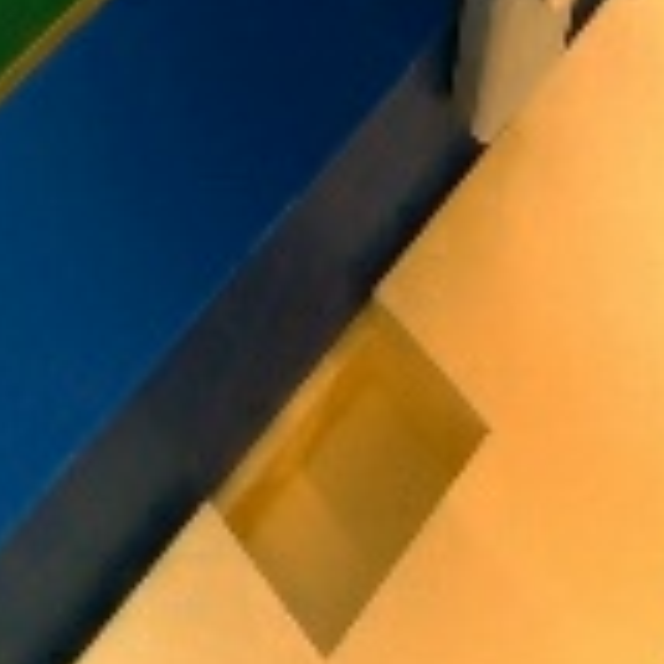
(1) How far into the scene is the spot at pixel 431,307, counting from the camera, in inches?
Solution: 5.7
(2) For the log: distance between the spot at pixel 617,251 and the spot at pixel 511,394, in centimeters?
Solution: 2.5
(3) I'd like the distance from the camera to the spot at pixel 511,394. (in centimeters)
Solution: 14.1
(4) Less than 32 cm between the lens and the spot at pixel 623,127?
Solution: yep
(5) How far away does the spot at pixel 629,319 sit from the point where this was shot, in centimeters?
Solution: 14.4
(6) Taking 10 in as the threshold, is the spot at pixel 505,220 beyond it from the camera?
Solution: nope
